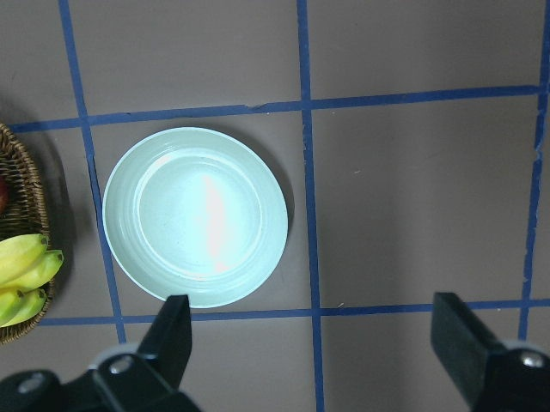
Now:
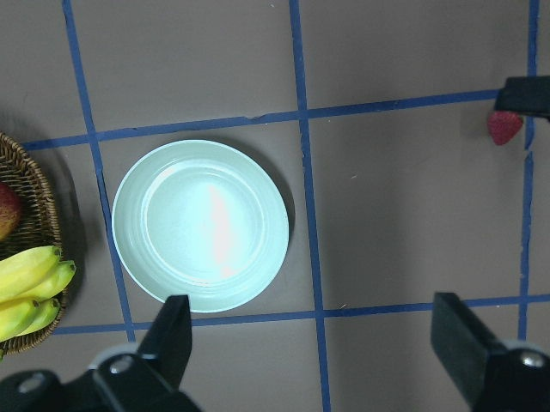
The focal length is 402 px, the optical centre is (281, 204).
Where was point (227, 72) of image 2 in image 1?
[228, 57]
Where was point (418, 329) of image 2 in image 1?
[417, 330]
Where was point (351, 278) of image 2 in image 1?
[350, 276]
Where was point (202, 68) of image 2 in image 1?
[202, 52]
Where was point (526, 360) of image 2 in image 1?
on the gripper
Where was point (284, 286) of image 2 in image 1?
[281, 282]
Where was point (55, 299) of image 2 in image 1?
[41, 289]
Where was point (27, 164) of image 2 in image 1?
[13, 147]
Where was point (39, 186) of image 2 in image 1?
[26, 171]
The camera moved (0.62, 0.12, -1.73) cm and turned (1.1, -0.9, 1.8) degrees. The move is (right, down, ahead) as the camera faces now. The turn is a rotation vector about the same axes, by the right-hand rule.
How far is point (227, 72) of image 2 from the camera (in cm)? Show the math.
In image 1: (228, 57)
Lens distortion: small
Without the rotation = (228, 57) rotated by (-1.1, 0.9, -1.8) degrees = (230, 68)
Parallax in y = 68 - 72 = -4 px, too small to triangulate
Depth by eye ~ 42.8 cm
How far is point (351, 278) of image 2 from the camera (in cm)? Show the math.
In image 1: (350, 276)
Lens distortion: small
Without the rotation = (350, 276) rotated by (-1.1, 0.9, -1.8) degrees = (359, 282)
Parallax in x = 359 - 351 = 8 px, too small to triangulate
Depth by eye ~ 47.2 cm
